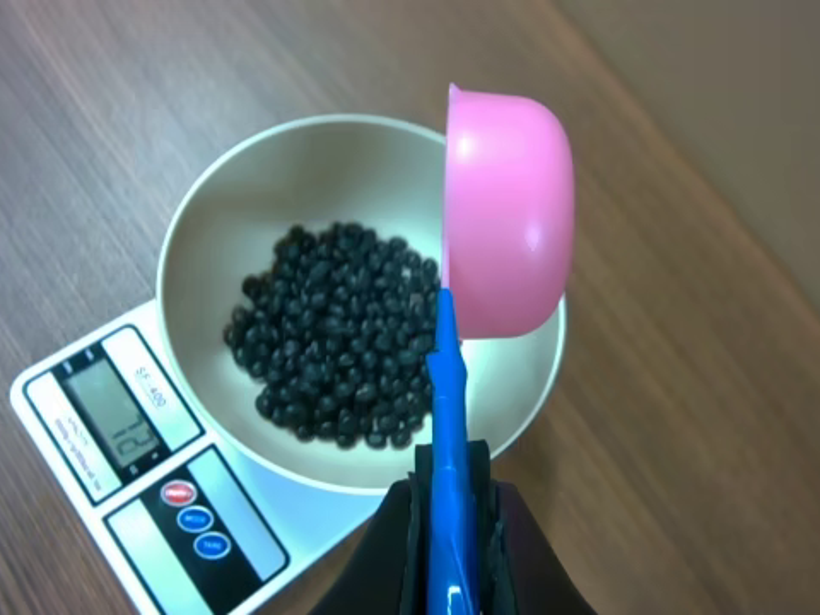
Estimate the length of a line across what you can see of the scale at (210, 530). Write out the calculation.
Actual size: about 15.2 cm
Edge pixels: (84, 338), (284, 584)
Apparent size = sqrt((284 - 84)^2 + (584 - 338)^2) = 317 px
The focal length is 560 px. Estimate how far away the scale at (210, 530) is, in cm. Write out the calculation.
Distance = focal length * actual size / apparent size = 560 * 15.2 / 317 = 26.9 cm
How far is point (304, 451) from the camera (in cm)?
24.6
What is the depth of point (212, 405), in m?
0.205
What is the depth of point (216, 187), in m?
0.230
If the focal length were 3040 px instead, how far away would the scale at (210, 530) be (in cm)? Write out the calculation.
Distance = focal length * actual size / apparent size = 3040 * 15.2 / 317 = 145.8 cm
